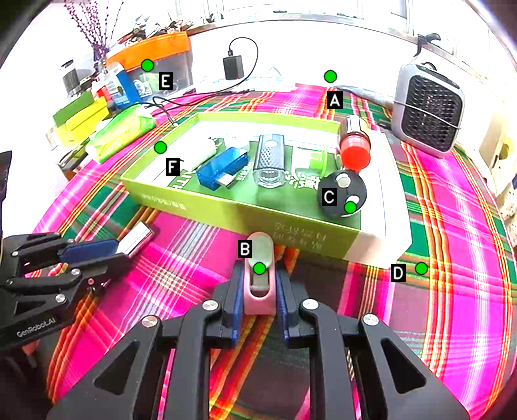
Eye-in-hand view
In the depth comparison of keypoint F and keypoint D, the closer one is keypoint D.
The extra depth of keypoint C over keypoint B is 25 millimetres.
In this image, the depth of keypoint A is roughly 403 millimetres.
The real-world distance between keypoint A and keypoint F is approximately 469 millimetres.
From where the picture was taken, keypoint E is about 382 millimetres away.
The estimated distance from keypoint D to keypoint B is 128 millimetres.
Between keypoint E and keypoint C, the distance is 625 millimetres.
